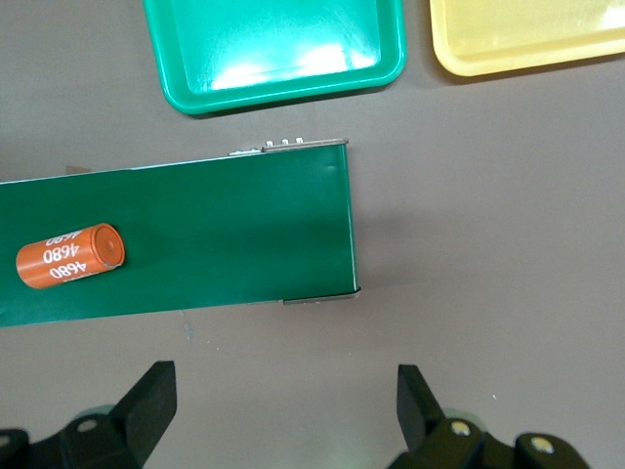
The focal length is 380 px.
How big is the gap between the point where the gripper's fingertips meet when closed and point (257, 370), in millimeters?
355

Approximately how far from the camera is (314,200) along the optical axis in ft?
1.207

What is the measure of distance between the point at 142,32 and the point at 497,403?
622 mm

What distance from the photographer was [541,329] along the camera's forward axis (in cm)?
47.5

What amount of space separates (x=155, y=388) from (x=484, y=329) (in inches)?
17.44

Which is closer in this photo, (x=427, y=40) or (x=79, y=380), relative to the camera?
(x=427, y=40)

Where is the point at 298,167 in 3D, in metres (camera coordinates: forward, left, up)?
(0.360, 0.016, 0.065)

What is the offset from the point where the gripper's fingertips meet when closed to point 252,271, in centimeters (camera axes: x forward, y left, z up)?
(21.8, 5.2, 2.4)

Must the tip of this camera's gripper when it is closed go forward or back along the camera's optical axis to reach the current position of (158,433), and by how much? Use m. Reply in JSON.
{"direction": "back", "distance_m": 0.030}

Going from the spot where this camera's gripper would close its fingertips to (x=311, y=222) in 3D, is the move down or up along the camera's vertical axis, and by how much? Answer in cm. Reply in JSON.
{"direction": "up", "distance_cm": 7.3}

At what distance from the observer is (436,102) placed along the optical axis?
412 mm

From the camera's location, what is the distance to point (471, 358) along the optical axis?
19.11 inches

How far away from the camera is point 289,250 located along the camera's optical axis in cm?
37.8

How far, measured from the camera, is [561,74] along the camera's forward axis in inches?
15.90

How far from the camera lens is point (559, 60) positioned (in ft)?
1.246

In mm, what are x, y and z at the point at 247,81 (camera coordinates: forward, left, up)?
(408, 73, 167)

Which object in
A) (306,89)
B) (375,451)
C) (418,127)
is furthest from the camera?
(375,451)

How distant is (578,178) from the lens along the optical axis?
43.0cm

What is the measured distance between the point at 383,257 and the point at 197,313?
0.240m

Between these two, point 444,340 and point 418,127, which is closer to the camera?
point 418,127

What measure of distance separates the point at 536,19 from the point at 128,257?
1.596ft

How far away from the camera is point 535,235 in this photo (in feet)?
1.463

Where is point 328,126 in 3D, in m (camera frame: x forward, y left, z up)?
(0.419, -0.015, 0.121)

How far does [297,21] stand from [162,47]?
14.1cm

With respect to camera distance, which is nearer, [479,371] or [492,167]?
[492,167]

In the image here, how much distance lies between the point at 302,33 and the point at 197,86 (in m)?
0.126

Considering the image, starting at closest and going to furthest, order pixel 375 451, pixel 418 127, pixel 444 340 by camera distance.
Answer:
pixel 418 127
pixel 444 340
pixel 375 451
